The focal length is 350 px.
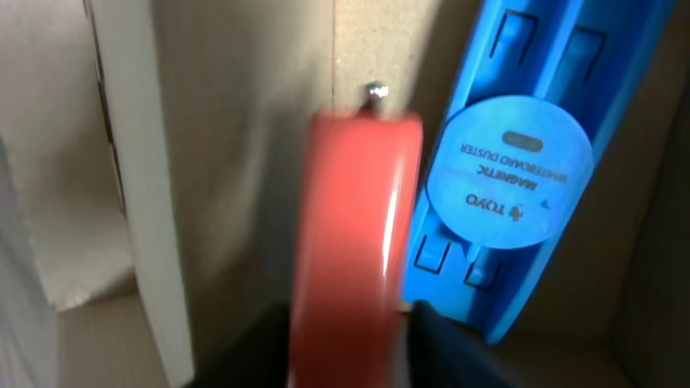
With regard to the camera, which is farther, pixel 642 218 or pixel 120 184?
pixel 120 184

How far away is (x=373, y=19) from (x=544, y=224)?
0.099 m

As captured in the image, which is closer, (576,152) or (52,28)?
(576,152)

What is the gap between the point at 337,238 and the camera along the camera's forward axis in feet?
0.227

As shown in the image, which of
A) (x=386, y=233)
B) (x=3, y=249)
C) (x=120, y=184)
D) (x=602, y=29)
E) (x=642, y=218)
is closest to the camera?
(x=386, y=233)

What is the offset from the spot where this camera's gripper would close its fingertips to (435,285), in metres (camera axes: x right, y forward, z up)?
(0.038, 0.054, -0.005)

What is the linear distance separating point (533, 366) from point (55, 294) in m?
0.220

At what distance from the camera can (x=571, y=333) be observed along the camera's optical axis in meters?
0.156

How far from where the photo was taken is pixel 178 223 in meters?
0.066

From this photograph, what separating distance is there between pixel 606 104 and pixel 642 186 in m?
0.049

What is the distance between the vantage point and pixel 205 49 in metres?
0.067

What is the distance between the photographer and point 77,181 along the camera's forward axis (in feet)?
0.532

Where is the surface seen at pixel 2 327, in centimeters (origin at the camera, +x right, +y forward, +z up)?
(-24.1, 24.3, -9.2)

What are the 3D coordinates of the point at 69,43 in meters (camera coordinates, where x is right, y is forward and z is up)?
(-0.119, 0.148, 0.064)

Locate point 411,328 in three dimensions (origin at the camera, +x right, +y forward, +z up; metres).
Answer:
(0.017, 0.092, -0.035)

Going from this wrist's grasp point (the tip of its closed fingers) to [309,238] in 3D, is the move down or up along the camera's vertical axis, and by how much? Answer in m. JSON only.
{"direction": "up", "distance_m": 0.025}

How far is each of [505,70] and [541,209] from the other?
0.159 feet

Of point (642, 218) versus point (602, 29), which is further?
point (642, 218)

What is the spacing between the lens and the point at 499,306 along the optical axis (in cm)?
13.9

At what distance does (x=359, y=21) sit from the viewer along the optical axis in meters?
0.138

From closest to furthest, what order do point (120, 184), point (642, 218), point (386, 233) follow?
point (386, 233), point (642, 218), point (120, 184)

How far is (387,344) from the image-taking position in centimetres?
7.2

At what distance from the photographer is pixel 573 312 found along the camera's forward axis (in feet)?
0.506

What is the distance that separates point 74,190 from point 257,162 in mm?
127

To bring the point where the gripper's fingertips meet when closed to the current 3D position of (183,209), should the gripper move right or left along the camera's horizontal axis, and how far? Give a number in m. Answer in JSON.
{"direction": "left", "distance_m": 0.031}

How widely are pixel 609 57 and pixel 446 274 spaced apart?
0.311ft

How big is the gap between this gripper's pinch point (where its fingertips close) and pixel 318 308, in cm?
2.7
